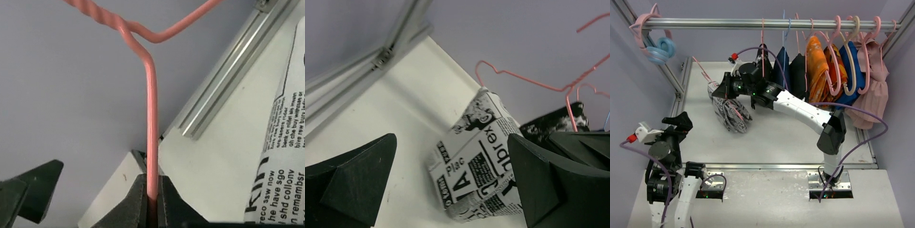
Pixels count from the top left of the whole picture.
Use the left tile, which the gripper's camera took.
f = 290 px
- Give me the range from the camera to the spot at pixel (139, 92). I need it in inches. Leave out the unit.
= 23.5
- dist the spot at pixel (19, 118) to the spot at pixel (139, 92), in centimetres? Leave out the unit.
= 23.0
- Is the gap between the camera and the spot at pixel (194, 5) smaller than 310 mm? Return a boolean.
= False
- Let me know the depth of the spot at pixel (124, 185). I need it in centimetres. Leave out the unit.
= 66.5
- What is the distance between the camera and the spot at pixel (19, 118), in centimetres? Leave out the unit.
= 52.5
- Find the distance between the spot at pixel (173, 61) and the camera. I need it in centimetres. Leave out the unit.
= 58.7
